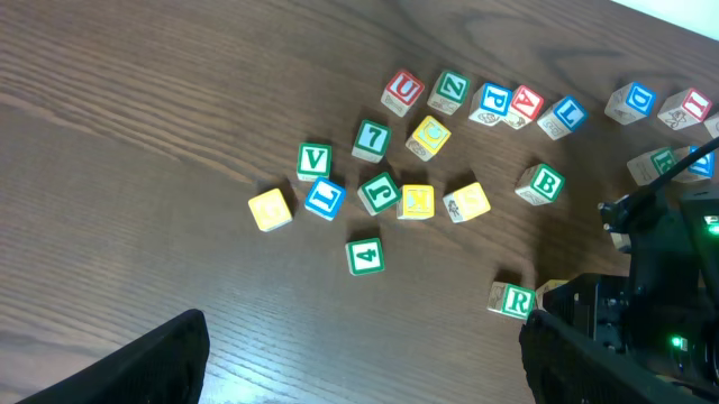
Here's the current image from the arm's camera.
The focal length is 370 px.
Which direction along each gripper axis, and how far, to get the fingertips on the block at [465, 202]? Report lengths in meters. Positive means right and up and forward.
[0.100, -0.083, 0.247]
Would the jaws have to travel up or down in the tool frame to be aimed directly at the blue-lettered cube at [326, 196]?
down
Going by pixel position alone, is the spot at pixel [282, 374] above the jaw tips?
no
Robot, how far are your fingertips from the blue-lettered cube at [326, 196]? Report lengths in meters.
0.248
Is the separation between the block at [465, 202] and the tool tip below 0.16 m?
no
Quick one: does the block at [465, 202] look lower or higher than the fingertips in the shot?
higher
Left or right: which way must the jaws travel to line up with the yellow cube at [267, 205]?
left
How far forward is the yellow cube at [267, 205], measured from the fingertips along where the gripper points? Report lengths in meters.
0.225
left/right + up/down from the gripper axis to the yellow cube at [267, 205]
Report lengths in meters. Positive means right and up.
[-0.085, -0.076]
